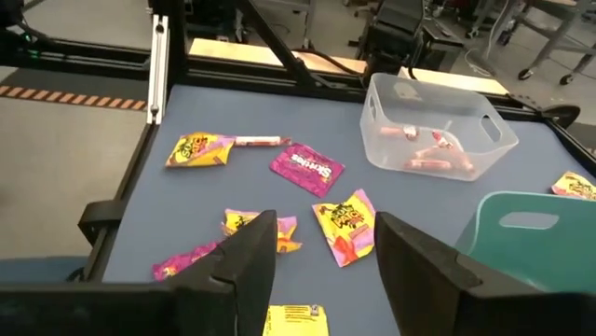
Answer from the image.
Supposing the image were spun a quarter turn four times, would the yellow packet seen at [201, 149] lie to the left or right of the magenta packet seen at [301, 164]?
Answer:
left
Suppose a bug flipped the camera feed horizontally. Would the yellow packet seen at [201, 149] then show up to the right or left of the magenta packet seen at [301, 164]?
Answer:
right
